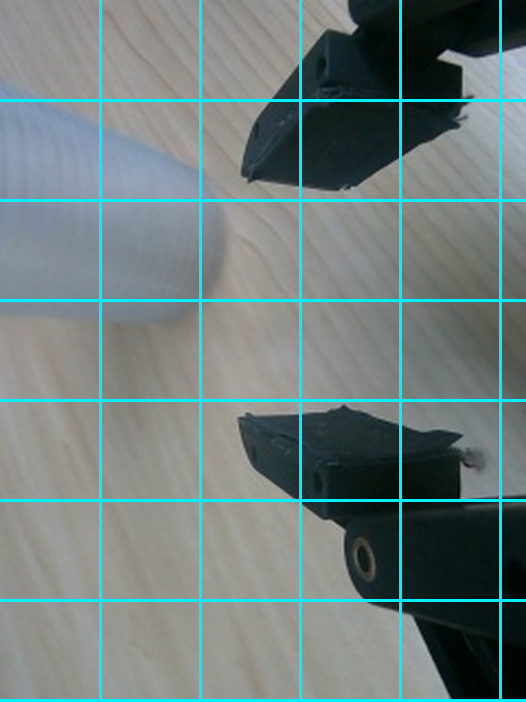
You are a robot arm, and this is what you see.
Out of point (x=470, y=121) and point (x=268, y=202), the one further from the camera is point (x=268, y=202).
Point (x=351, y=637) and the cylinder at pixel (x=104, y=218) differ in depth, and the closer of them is the cylinder at pixel (x=104, y=218).
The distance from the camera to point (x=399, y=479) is 0.08 m.
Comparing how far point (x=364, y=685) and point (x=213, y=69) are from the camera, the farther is point (x=213, y=69).
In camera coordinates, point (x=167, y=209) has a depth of 0.16 m.
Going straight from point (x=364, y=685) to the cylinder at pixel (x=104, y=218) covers 0.17 m.
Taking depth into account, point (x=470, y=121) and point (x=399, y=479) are 0.11 m apart.
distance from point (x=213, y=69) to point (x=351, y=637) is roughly 0.22 m
